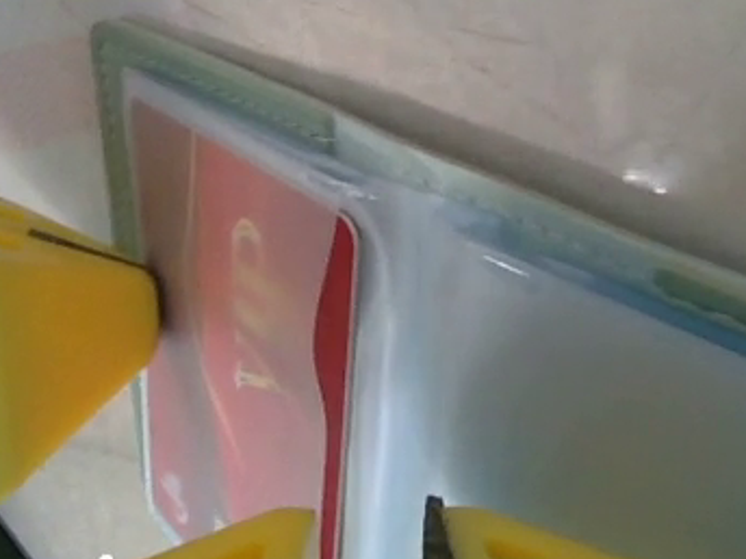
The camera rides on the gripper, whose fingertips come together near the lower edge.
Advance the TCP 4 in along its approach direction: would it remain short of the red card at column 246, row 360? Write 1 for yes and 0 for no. 0
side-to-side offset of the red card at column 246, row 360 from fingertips Left: 1.9 cm
